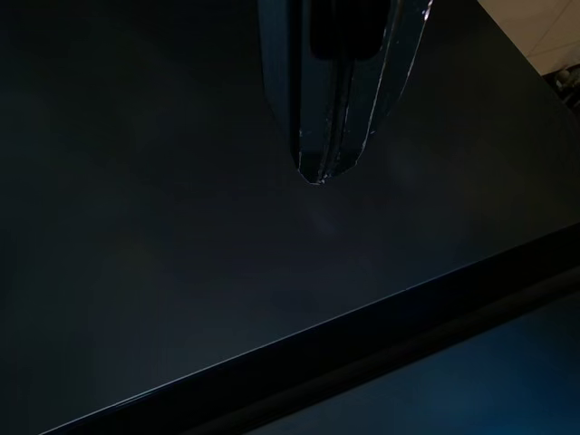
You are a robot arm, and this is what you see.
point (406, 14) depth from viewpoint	6.4 centimeters.
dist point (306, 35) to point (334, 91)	1.2 centimeters.
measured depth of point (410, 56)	7.0 centimeters.
